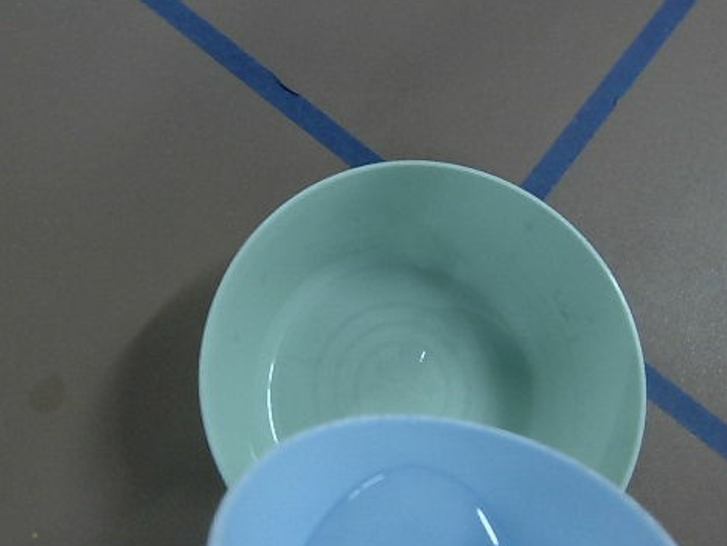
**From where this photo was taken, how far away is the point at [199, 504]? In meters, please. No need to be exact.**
0.22

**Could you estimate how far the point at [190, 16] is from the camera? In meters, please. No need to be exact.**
0.27

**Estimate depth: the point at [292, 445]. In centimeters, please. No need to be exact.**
15

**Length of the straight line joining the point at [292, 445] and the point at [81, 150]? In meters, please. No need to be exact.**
0.15

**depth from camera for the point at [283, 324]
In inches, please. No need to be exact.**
9

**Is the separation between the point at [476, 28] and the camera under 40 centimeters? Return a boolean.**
true

